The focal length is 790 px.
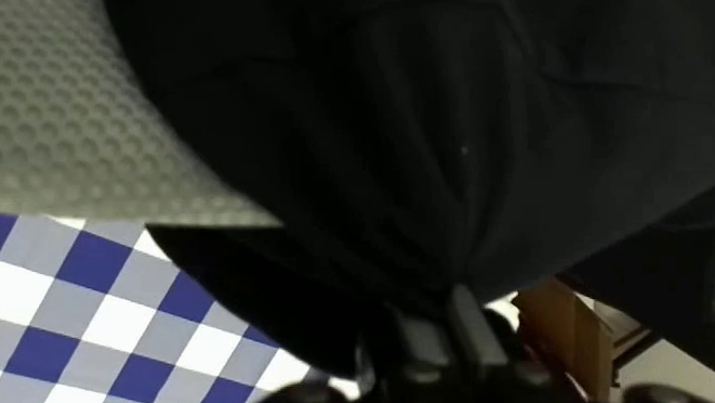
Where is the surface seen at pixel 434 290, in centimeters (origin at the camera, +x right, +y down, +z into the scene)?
(1.5, 1.8, 16.2)

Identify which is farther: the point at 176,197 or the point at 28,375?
the point at 28,375

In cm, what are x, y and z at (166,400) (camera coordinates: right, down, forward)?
(-16.9, 17.5, 67.9)

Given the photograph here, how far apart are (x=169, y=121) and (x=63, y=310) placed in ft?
1.56

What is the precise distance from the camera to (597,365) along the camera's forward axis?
2.03 m

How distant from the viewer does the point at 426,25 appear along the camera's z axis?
16.0cm

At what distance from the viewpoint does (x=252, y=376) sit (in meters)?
0.72

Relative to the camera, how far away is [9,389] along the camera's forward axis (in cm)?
58.6

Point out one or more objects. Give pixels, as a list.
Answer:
- cloth [453,75]

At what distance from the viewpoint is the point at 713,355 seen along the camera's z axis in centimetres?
140.8

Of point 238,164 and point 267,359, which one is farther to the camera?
point 267,359

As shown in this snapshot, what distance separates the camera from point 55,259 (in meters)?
0.56

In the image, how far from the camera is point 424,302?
15.9 cm

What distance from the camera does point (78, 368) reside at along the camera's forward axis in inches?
24.14

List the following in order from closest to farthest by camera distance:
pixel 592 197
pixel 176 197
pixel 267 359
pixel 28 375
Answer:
1. pixel 176 197
2. pixel 592 197
3. pixel 28 375
4. pixel 267 359

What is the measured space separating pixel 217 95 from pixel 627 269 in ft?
4.80

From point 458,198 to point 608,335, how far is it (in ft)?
6.51

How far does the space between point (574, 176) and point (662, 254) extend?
4.421ft
